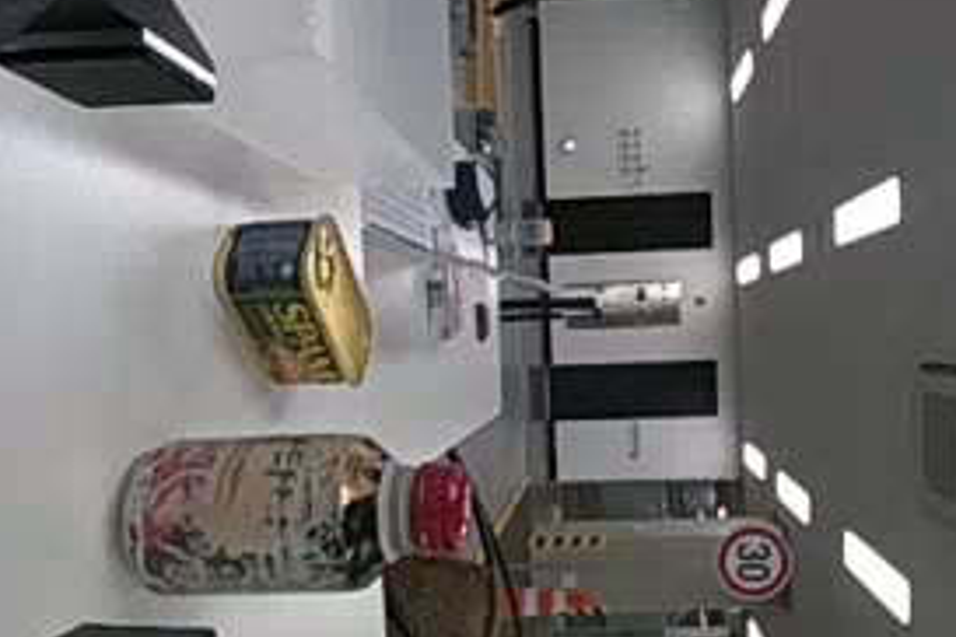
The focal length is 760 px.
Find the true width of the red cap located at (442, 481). Somewhere near 2.2 centimeters.
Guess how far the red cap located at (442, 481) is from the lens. 30.7 centimeters, roughly.
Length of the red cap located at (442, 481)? Roughly 3.6 centimeters.
